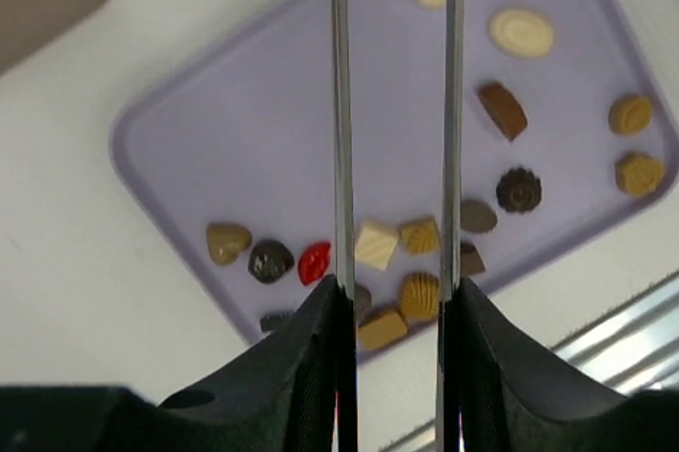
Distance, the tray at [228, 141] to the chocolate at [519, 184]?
7.1 in.

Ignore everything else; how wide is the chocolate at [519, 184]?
1.1 in.

